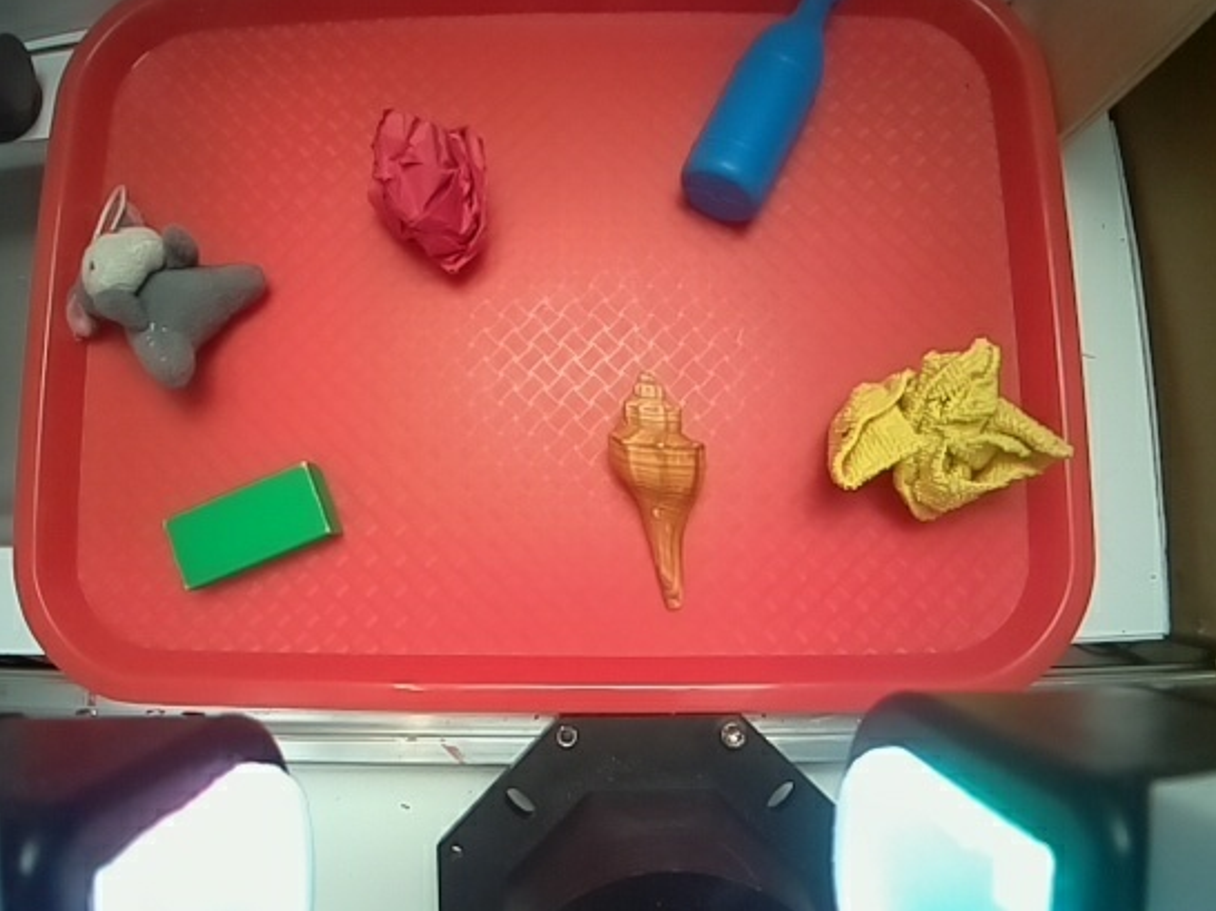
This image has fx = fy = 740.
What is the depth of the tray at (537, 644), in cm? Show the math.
True span ≈ 40.1 cm
Opposite edges: (32, 332), (1076, 332)
Span in pixels = 1076 - 32 = 1044 px
Depth = focal length · true span / span in pixels = 740 · 40.1 / 1044 = 28.4 cm
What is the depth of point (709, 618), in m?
0.27
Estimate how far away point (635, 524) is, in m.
0.28
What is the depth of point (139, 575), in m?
0.29
